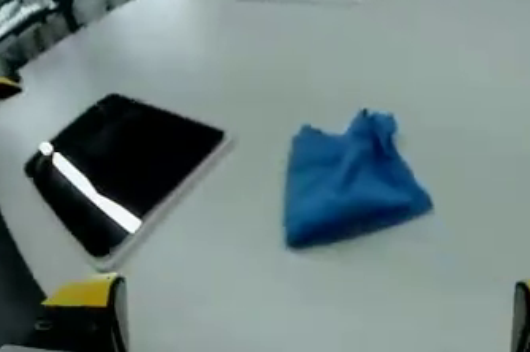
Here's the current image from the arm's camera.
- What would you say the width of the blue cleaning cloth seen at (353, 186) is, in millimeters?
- 87 mm
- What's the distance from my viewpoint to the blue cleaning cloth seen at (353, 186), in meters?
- 0.214 m
